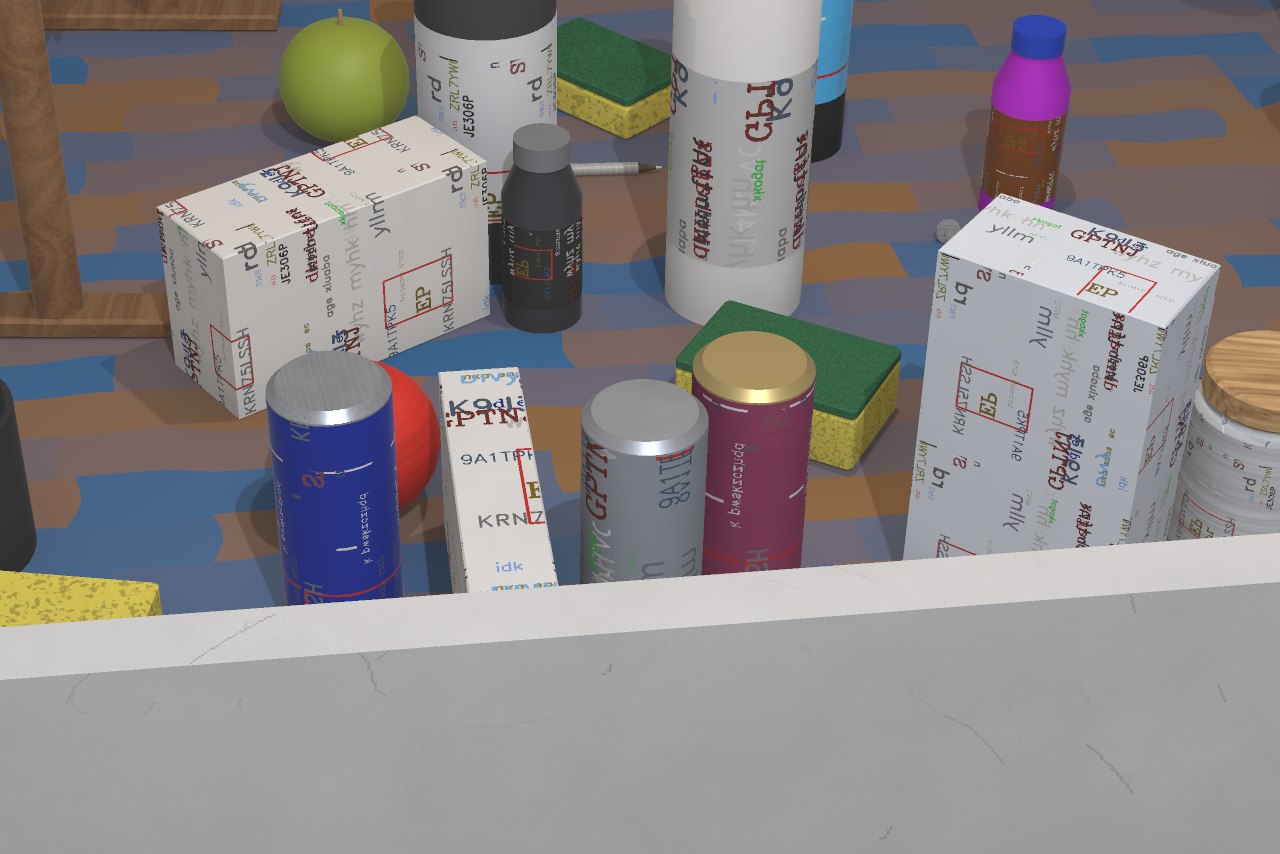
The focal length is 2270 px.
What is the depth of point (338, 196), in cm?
115.0
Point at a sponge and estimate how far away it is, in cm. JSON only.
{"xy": [611, 79], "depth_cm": 140.7}
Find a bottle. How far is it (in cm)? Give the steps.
Location: (542, 233)
Opposite edges: (542, 123), (542, 333)
Apparent span = 333 - 123 = 210 px
True span: about 11.5 cm
Depth = focal length * true span / apparent span = 2270 * 11.5 / 210 = 124.3 cm
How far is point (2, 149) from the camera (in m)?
1.380
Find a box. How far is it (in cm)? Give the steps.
Location: (326, 258)
Opposite edges: (170, 322), (487, 210)
Apparent span = sqrt((487 - 170)^2 + (322 - 210)^2) = 336 px
True span: about 17.5 cm
Depth = focal length * true span / apparent span = 2270 * 17.5 / 336 = 118.2 cm
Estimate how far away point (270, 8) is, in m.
1.518
